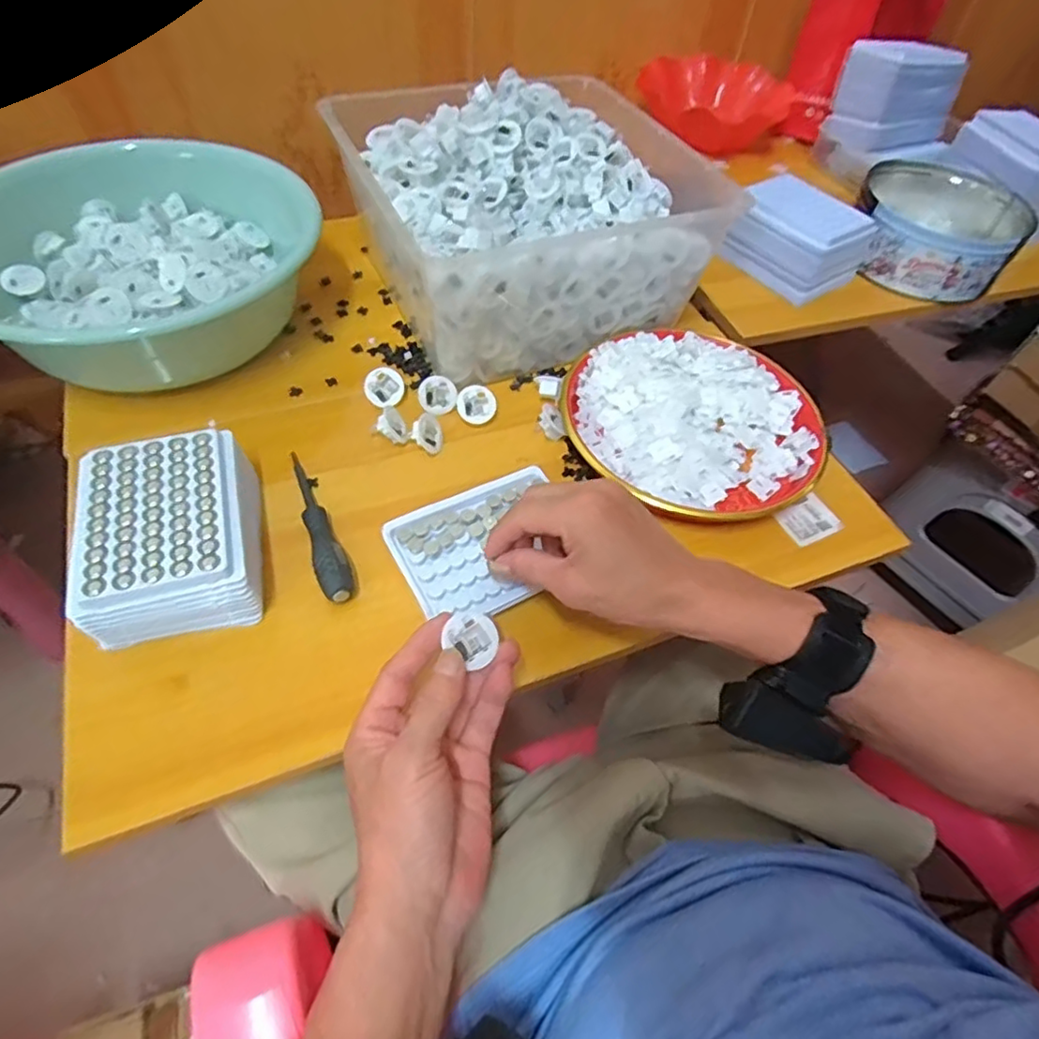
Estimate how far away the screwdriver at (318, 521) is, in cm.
45.5
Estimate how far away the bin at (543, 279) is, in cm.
59.7
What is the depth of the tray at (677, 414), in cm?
54.4
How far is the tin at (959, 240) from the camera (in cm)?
73.7
